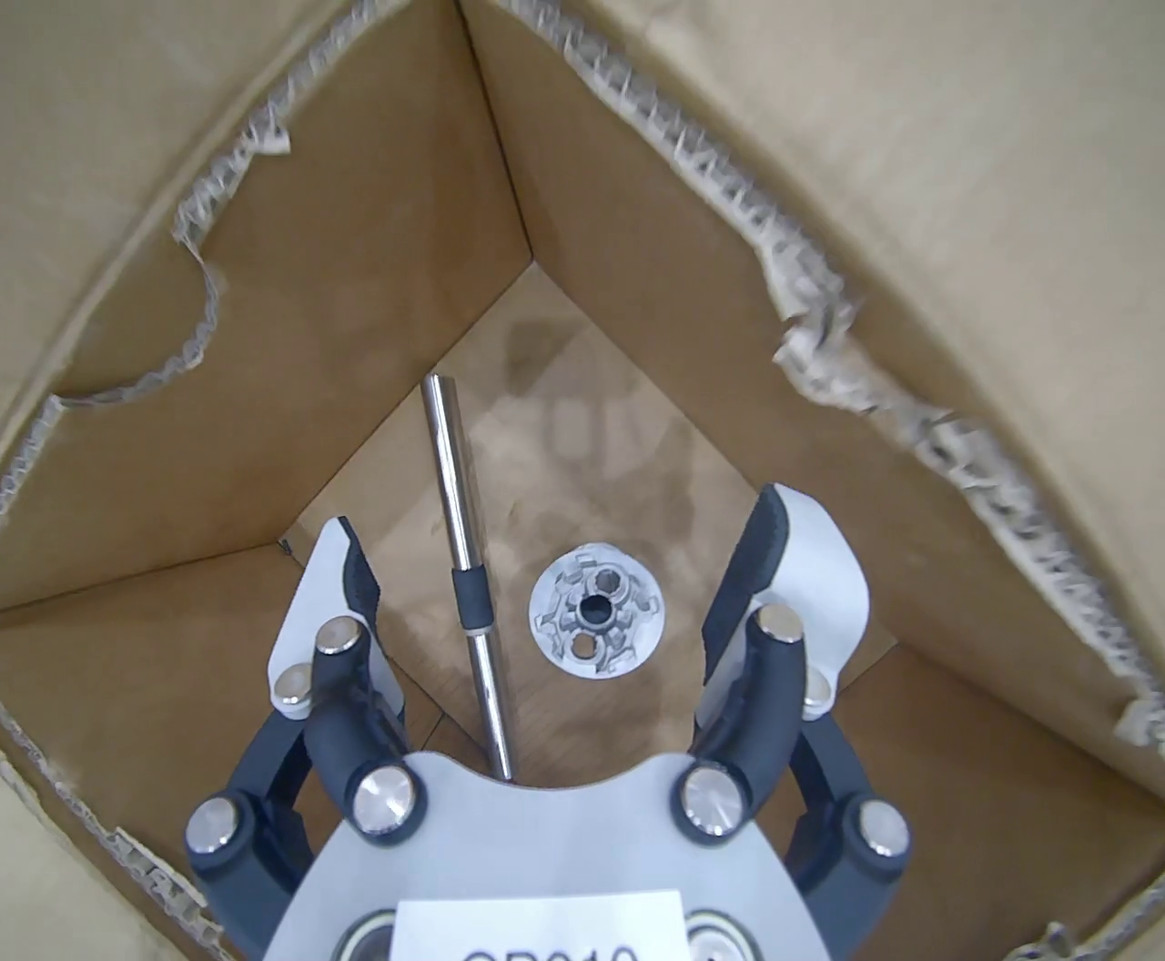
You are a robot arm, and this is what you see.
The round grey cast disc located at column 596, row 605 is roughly 3 inches across.
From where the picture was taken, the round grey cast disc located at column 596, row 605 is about 9 inches away.
